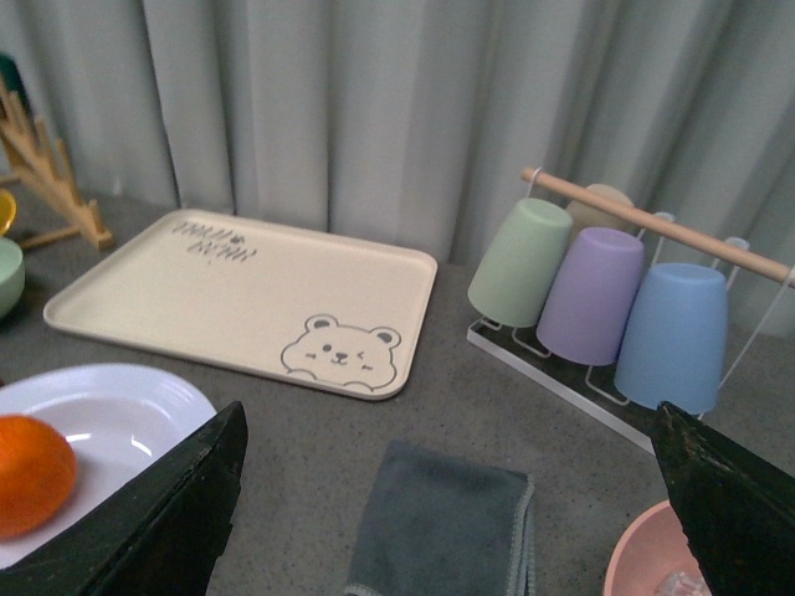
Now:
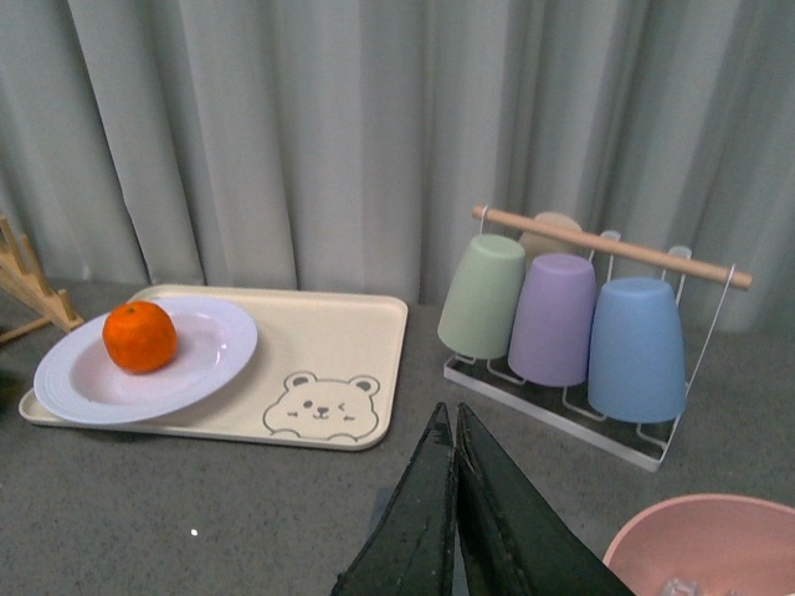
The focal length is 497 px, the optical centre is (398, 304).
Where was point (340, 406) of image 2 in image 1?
[359, 354]
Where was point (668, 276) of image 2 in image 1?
[721, 266]
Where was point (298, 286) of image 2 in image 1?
[329, 228]
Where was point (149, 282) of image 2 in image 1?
[179, 205]
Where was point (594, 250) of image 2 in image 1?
[645, 228]
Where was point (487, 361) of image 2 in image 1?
[513, 330]
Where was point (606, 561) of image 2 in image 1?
[621, 545]
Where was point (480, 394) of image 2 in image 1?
[501, 361]
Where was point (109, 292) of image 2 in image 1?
[138, 210]
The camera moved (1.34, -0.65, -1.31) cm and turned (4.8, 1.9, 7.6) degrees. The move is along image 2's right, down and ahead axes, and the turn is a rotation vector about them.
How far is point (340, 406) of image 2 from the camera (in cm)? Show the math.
Match in image 1: (359, 354)
Lens distortion: small
Corrected for the turn = (359, 354) rotated by (-4.8, -1.9, -7.6) degrees = (352, 403)
Parallax in x = 352 − 340 = 12 px
Pixels from centre = 352 − 398 = -46 px
Depth = (focal length × move right − pixels from centre × move ahead) / parallax = (497 × 1.34 − (-46) × (-1.31)) / 12 = (665.98 − 60.26) / 12 = 605.72 / 12 = 50.5 cm
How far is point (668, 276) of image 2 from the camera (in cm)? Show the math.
Match in image 1: (721, 266)
Lens distortion: small
Corrected for the turn = (721, 266) rotated by (-4.8, -1.9, -7.6) degrees = (691, 268)
Parallax in x = 691 − 668 = 23 px
Pixels from centre = 691 − 398 = 293 px
Depth = (focal length × move right − pixels from centre × move ahead) / parallax = (497 × 1.34 − 293 × (-1.31)) / 23 = (665.98 − (-383.83)) / 23 = 1049.81 / 23 = 45.6 cm
